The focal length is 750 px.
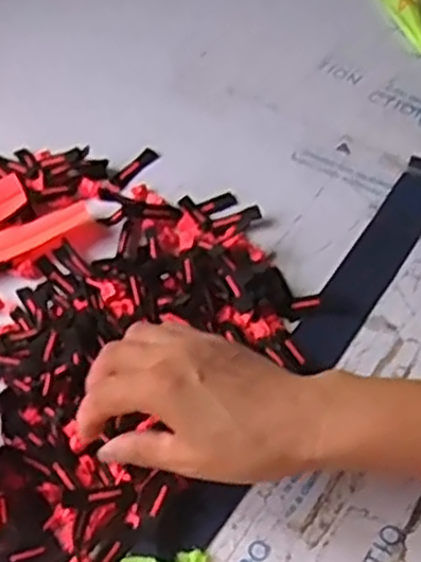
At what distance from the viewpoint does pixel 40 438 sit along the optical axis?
1.589 ft

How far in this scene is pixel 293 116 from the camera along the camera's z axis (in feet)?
2.111

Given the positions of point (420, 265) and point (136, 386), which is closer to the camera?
point (136, 386)

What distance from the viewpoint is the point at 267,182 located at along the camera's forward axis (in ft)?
1.999

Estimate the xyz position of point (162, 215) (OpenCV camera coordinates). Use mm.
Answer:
(-36, -48, 582)

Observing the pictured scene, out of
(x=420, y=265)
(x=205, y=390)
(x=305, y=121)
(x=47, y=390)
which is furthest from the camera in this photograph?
(x=305, y=121)

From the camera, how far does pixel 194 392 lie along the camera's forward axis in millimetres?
380

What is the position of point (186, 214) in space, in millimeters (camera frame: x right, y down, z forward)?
(-18, -50, 585)

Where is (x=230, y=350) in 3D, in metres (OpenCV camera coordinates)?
(0.011, 0.038, 0.408)

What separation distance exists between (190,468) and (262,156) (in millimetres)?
309

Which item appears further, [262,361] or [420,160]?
[420,160]

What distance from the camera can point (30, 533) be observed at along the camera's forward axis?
1.463ft

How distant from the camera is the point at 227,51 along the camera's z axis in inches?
27.12

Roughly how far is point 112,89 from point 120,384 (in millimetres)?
372

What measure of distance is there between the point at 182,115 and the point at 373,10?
0.674 ft

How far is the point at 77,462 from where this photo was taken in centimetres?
47.2

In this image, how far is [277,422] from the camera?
374mm

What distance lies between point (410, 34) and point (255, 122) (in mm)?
165

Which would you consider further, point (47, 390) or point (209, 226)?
point (209, 226)

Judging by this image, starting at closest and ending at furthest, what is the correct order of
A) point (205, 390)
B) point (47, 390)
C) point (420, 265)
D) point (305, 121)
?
point (205, 390) → point (47, 390) → point (420, 265) → point (305, 121)

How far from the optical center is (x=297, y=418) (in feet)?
1.229

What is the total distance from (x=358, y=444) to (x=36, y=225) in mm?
331

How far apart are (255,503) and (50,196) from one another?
297mm
